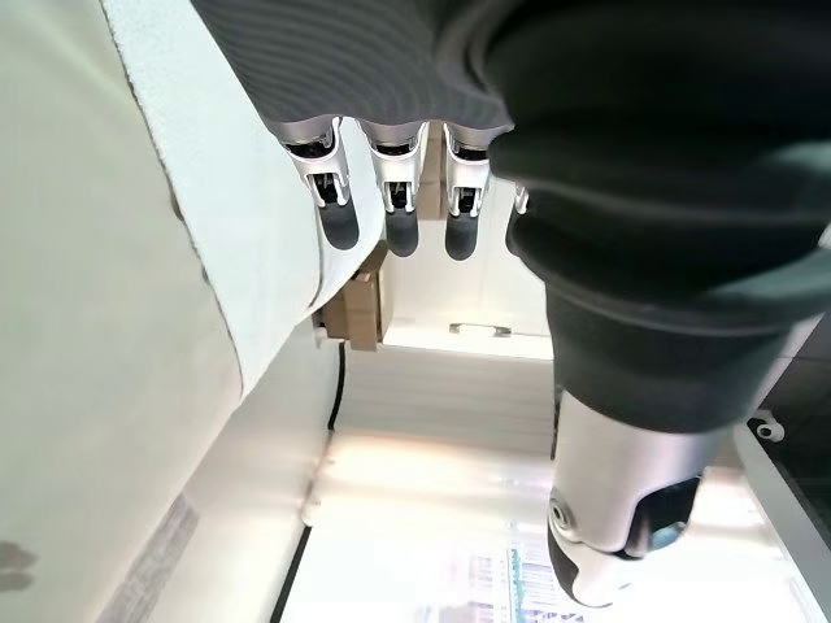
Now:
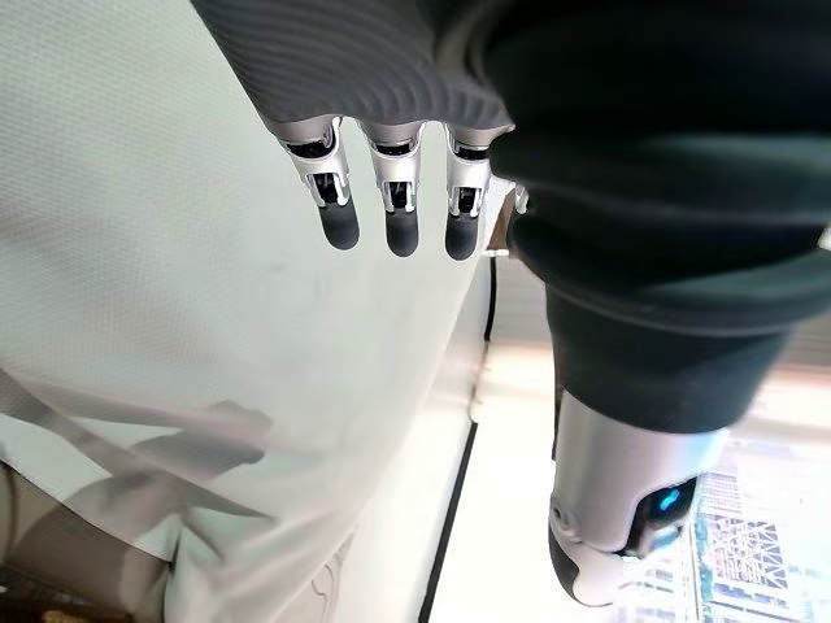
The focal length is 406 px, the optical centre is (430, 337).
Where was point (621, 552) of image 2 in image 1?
on the gripper
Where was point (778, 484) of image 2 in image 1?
hidden
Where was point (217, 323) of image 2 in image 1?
out of view
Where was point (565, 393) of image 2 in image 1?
on the gripper
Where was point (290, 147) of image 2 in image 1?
on the gripper
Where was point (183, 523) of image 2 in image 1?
out of view
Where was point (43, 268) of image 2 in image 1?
out of view
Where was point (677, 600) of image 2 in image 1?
out of view
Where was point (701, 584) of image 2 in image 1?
out of view
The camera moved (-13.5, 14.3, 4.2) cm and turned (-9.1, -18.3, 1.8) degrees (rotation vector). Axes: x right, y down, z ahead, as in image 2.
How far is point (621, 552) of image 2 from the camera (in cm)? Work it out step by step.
Same point in image 1: it moves with the camera, so can't triangulate
Estimated depth ≈ 7.7 cm
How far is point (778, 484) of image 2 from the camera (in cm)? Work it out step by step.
Same point in image 1: hidden, so can't triangulate
Estimated depth ≈ 142.1 cm
